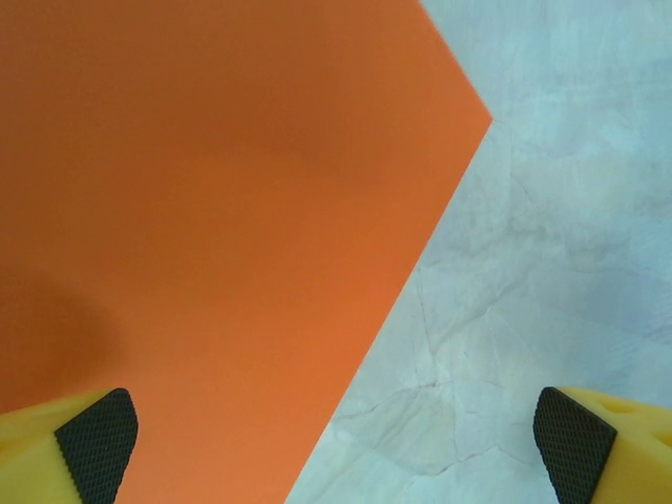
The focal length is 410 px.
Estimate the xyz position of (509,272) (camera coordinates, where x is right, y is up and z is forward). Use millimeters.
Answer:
(88, -9, 201)

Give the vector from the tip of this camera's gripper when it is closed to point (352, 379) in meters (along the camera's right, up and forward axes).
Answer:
(0.007, -0.012, 0.061)

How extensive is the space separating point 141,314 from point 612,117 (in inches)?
10.28

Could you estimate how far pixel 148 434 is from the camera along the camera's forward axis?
11.2 centimetres

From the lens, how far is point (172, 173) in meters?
0.102

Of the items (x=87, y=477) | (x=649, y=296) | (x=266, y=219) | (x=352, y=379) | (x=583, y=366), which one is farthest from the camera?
(x=649, y=296)

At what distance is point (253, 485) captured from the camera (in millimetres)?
136

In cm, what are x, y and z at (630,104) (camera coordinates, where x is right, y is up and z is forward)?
(17.8, 8.8, 24.1)

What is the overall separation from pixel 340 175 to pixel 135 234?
0.207ft

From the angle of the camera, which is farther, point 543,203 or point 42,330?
point 543,203

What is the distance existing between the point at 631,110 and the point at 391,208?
0.199 metres

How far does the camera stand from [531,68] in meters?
0.179

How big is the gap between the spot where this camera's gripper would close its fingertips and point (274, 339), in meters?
0.042

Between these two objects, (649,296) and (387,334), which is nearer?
(387,334)

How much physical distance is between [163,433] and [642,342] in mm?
387

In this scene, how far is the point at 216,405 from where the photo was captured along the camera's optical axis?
4.82 inches

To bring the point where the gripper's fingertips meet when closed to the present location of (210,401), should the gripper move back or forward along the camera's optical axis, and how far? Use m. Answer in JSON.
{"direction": "forward", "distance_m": 0.028}

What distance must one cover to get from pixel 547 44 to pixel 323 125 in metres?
0.126

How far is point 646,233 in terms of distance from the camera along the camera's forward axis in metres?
0.299

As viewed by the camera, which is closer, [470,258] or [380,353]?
[380,353]

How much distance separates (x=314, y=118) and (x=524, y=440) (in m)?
0.237

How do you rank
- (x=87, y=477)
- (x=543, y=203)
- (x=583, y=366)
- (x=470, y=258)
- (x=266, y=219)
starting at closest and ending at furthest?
(x=87, y=477) < (x=266, y=219) < (x=470, y=258) < (x=543, y=203) < (x=583, y=366)

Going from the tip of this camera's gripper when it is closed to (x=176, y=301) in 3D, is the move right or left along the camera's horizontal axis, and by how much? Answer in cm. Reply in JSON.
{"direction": "left", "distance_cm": 4.1}

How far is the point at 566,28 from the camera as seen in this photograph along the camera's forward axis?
0.615 feet

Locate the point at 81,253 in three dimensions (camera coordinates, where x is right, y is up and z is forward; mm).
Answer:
(-57, 0, 94)

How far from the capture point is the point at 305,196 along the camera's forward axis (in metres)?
0.125

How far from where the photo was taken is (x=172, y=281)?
4.23 inches
